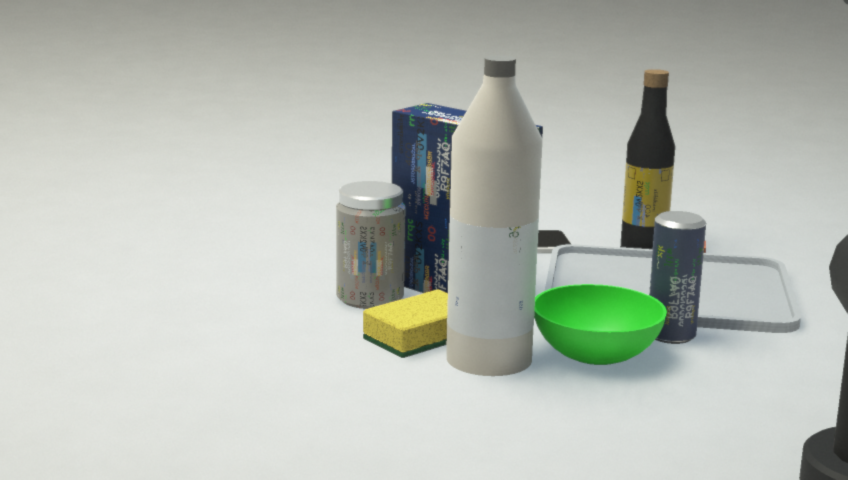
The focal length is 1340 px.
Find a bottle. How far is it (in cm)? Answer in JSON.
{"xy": [648, 165], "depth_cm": 165.8}
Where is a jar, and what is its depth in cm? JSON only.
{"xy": [370, 244], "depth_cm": 147.2}
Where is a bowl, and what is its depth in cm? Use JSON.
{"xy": [598, 316], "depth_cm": 143.7}
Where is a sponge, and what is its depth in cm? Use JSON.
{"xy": [408, 324], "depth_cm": 137.2}
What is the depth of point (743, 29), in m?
3.44
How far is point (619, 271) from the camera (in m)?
1.63
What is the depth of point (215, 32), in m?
3.24
